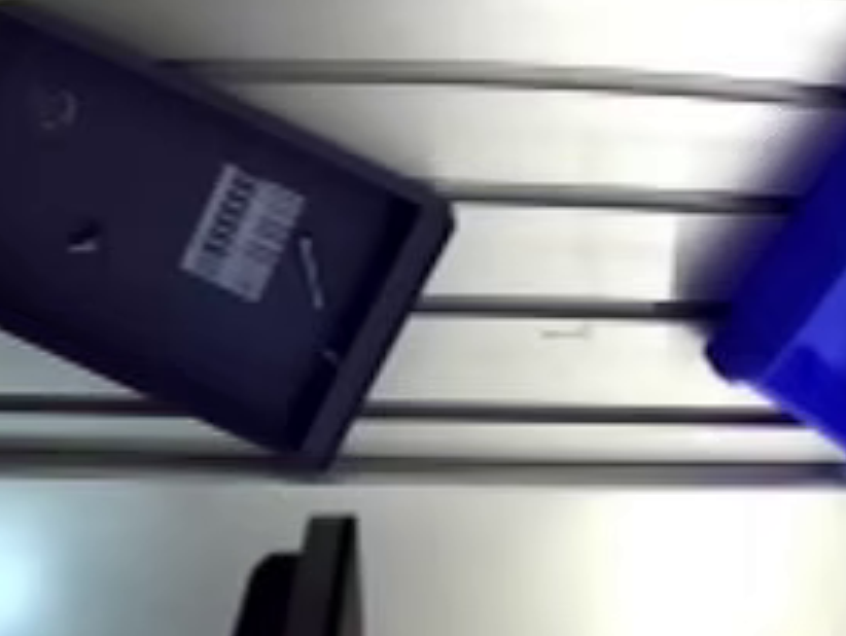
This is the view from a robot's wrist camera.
If the camera stays put, does the white label need to go right or left to end up horizontally centred? Answer: right
Looking at the gripper camera image, is the white label narrower than 0.054 m? Answer: yes
